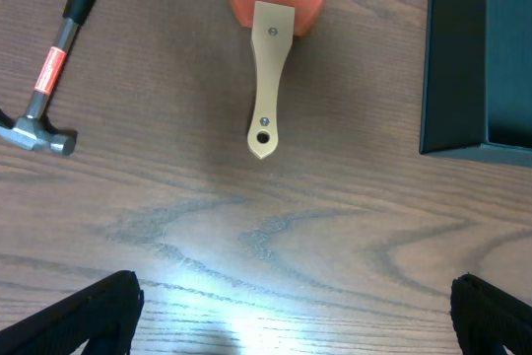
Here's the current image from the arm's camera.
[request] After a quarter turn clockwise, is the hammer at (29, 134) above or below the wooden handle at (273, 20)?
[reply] Above.
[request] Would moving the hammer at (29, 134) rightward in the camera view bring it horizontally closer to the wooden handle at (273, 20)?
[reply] Yes.
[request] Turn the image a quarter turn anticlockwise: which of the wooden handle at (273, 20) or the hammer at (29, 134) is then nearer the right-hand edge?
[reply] The hammer.
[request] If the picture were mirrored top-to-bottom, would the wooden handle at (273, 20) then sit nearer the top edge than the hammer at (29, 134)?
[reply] No.
